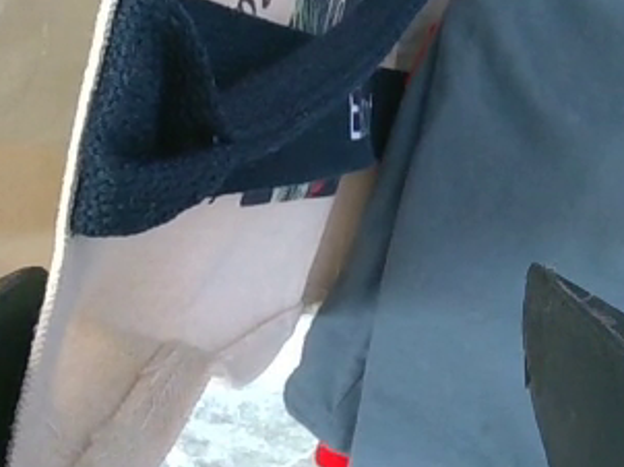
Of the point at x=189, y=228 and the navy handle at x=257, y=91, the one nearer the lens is the navy handle at x=257, y=91.
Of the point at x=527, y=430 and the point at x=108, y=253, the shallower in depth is the point at x=108, y=253.
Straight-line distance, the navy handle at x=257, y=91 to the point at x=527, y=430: 8 in.
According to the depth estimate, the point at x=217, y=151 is 5 in from the camera.
